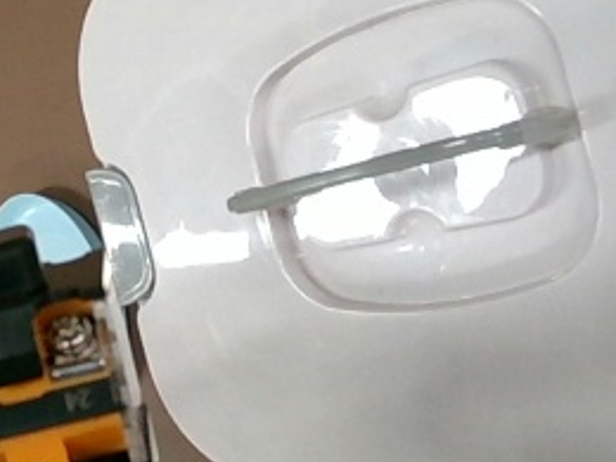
- extra depth of the surface at (122, 79) over the surface at (591, 451): 10 cm.
- d(the surface at (342, 178), the surface at (8, 53)): 48 cm.
- lens-to-surface at (8, 53) distance: 71 cm.
- range to the surface at (257, 103): 35 cm.
